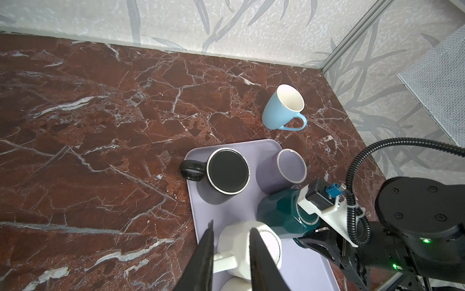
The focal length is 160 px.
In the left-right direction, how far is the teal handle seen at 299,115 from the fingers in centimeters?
17.6 centimetres right.
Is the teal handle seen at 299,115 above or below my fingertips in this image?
Above.
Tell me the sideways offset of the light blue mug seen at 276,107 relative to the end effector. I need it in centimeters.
11.7 centimetres right.
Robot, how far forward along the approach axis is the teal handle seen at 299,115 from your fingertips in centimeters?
34.5 centimetres.
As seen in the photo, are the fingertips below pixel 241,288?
No.
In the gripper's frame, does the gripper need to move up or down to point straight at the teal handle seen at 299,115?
Down.
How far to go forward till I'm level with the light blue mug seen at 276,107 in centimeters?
35.3 centimetres.
